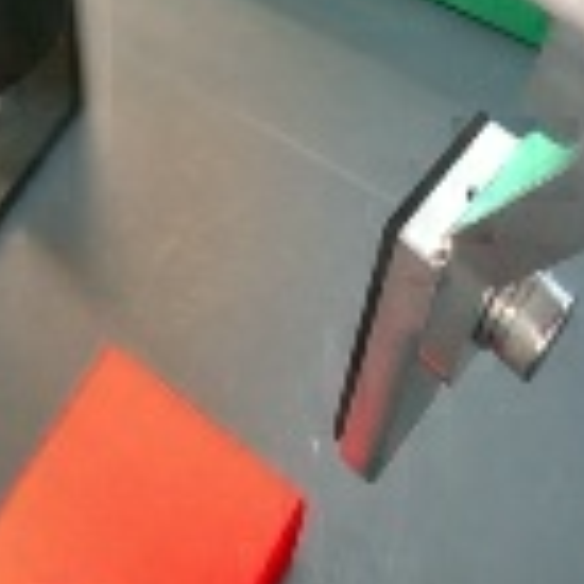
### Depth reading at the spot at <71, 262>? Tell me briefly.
That's 264 millimeters.

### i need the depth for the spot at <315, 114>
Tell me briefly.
Looks like 305 millimeters.

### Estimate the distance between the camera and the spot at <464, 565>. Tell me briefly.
It's roughly 233 millimeters from the lens.

